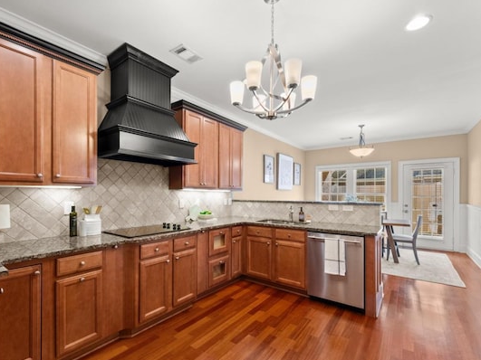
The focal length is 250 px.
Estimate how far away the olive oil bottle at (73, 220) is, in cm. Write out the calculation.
Edges: (72, 205), (73, 236)
Physical span ≈ 29.5 cm
Span in the image = √((73 − 72)² + (236 − 205)²) = 31 px
Depth = focal length × physical span ÷ span in the image = 250 × 29.5 ÷ 31 = 237.9 cm
